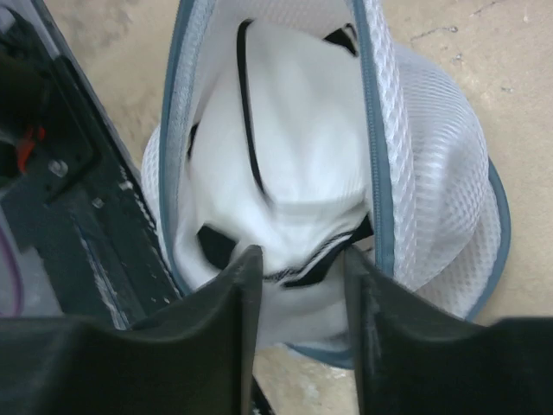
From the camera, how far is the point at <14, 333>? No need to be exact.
4 centimetres.
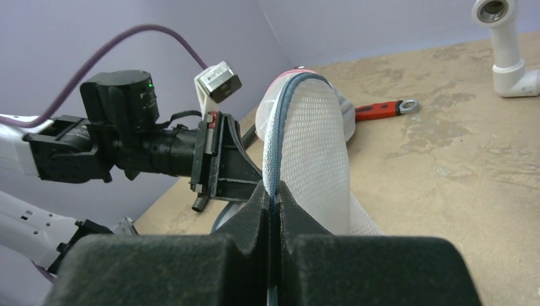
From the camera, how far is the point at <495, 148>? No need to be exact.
34 centimetres.
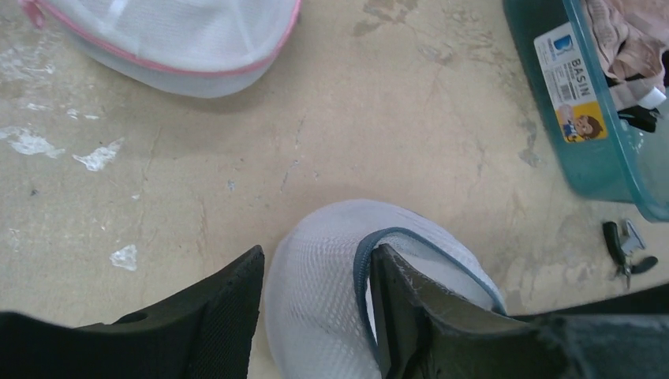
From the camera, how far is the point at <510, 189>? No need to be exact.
38 centimetres.
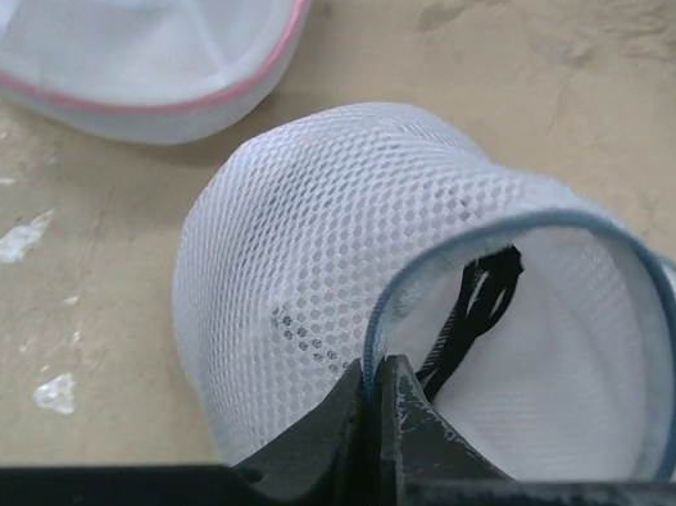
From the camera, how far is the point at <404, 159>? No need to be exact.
16 centimetres.
